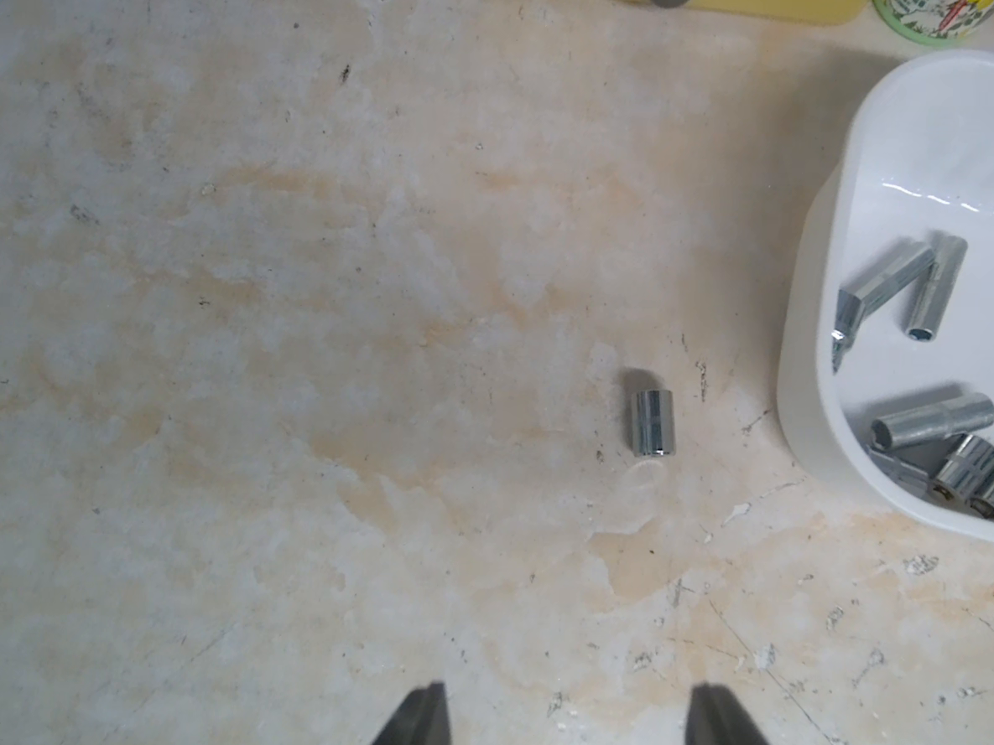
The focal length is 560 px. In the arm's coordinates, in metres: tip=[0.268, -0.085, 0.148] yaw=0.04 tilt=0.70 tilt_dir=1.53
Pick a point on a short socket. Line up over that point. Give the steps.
Short socket: at (650, 422)
Going straight down, the gripper lands at: (560, 608)
Gap right in the picture: about 0.036 m
Gap up in the picture: about 0.069 m
Picture right, in the arm's axes = (cos(yaw), sin(yaw)) = (cos(0.04), sin(0.04)) = (0.999, 0.040)
Picture up, in the arm's axes = (-sin(yaw), cos(yaw)) = (-0.040, 0.999)
Move = gap right * picture right + gap up * picture up = 0.036 * (0.999, 0.040) + 0.069 * (-0.040, 0.999) = (0.033, 0.070) m
New position = tip + move = (0.268, -0.085) + (0.033, 0.070) = (0.301, -0.015) m
Length of the move = sqrt(0.033^2 + 0.070^2) = 0.077 m
Lined up before the move (within 0.02 m)? 0.077 >= 0.02, so no
